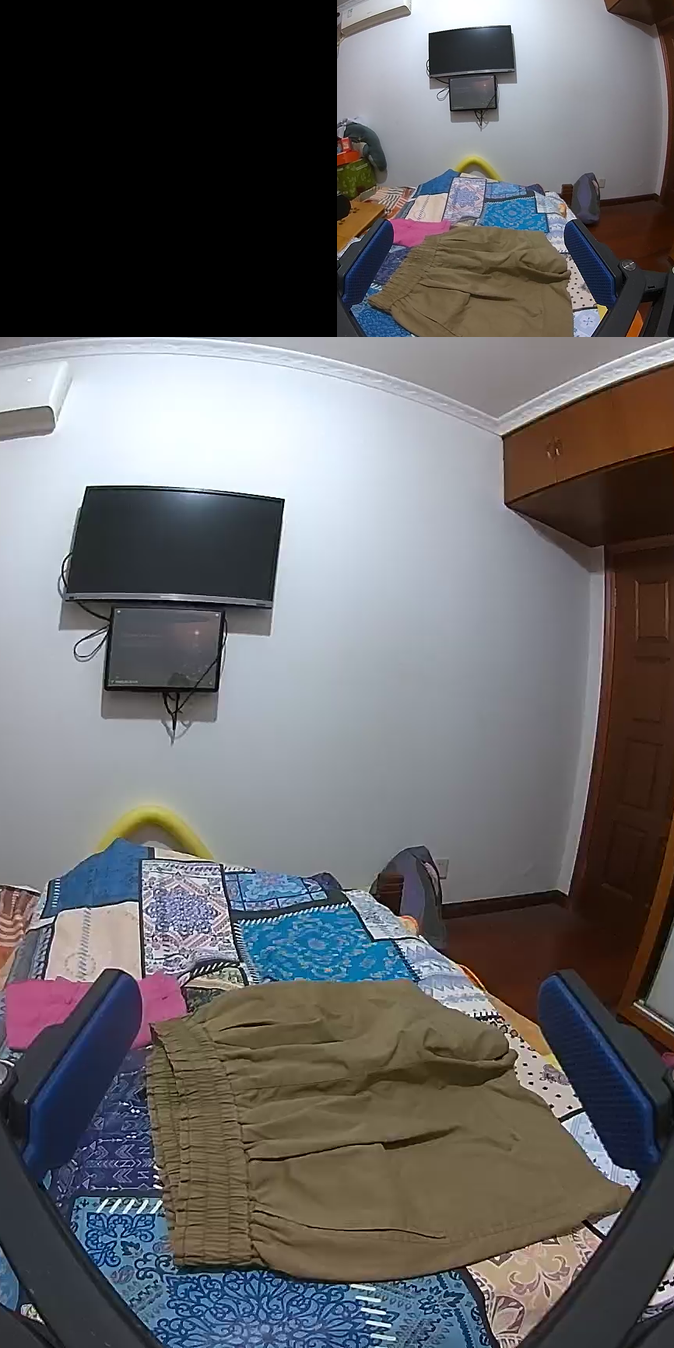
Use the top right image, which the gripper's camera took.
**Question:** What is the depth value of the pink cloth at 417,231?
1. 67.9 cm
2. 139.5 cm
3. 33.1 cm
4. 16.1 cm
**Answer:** 1

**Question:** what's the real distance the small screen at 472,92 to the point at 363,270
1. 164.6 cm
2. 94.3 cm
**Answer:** 1

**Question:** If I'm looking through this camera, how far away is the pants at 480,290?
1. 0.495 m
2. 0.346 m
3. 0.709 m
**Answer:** 2

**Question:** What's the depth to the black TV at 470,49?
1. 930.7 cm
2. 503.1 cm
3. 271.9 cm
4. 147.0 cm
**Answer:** 4

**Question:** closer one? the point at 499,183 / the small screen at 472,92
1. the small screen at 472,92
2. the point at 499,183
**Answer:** 2

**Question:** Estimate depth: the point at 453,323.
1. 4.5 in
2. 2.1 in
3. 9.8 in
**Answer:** 3

